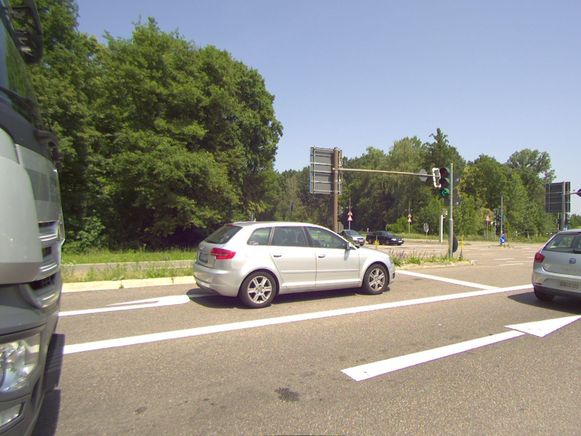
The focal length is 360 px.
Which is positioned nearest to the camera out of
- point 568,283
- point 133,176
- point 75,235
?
point 568,283

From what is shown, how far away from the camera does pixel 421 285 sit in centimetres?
809

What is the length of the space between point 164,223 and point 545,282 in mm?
20028

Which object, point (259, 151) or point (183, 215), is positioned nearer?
point (183, 215)

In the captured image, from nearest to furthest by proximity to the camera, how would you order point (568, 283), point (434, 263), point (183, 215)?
point (568, 283) → point (434, 263) → point (183, 215)

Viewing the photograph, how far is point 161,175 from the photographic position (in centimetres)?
1961

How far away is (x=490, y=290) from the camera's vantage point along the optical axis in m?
7.46

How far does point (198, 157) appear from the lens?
22.3m

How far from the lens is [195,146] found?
27.2 meters

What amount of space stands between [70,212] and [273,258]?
19744mm

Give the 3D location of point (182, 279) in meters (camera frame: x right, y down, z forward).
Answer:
(-2.38, 1.32, 8.00)

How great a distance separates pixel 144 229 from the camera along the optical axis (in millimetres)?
25500

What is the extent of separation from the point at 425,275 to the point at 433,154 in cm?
7224

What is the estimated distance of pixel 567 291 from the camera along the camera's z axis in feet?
19.2

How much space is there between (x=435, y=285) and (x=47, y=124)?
62.0 feet

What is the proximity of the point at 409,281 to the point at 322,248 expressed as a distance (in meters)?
2.96

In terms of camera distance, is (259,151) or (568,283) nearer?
(568,283)

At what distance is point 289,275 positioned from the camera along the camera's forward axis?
20.6 feet

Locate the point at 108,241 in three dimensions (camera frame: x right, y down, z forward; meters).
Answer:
(-11.60, 1.43, 23.37)

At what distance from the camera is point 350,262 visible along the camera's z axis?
683 cm

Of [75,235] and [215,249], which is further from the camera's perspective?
[75,235]

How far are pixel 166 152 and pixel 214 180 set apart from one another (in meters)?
3.58

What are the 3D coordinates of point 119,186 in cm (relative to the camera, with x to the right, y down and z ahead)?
(-1007, -177, 2159)
